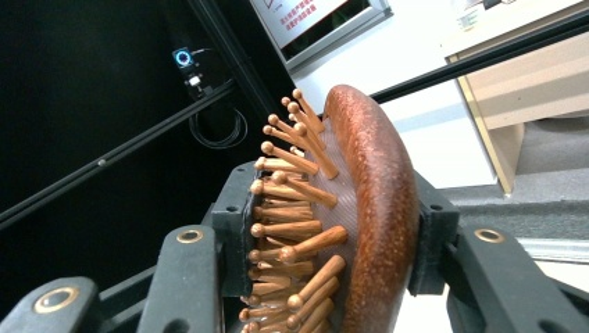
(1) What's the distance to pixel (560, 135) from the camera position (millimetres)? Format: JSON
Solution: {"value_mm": 1421}
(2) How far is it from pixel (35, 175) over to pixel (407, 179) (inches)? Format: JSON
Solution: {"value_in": 48.9}
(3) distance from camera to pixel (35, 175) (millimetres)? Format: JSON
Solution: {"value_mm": 966}
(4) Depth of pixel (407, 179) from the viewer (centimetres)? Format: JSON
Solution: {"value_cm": 6.8}
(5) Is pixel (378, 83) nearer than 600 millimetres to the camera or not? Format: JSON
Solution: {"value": false}
